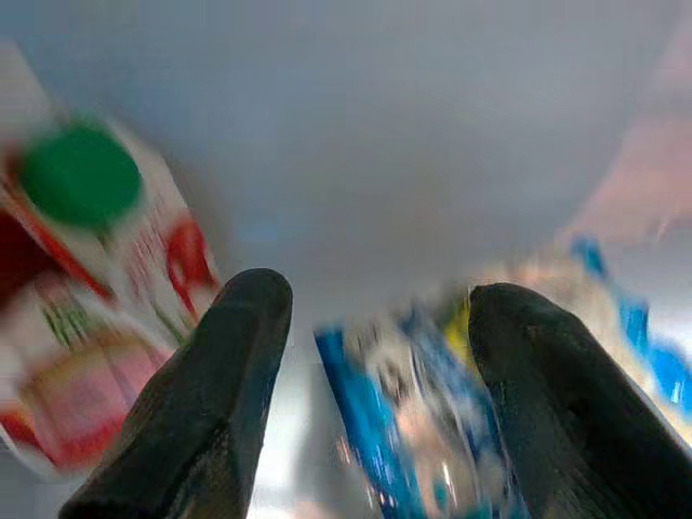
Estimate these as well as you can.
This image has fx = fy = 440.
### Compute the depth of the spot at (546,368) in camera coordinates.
Roughly 6.8 cm

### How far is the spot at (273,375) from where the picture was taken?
Roughly 7.7 cm

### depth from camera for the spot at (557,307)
Roughly 7.7 cm

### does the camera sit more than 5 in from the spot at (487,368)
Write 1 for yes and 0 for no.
0

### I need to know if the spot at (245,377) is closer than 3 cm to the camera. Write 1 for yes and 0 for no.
0

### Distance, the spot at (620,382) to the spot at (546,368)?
Roughly 1.0 cm

